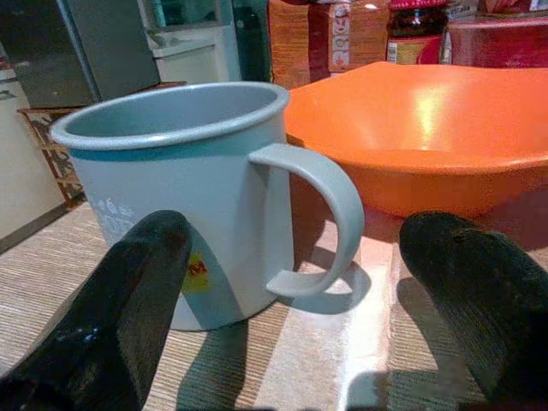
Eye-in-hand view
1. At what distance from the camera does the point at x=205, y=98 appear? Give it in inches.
6.5 inches.
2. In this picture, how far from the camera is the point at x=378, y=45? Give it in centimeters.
40.2 centimeters.
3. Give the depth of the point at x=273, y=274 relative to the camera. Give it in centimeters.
13.4 centimeters.
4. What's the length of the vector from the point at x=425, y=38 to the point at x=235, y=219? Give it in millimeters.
333 millimeters.
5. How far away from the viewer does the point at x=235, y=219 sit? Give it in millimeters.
113 millimeters.
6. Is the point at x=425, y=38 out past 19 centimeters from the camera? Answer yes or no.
Yes.
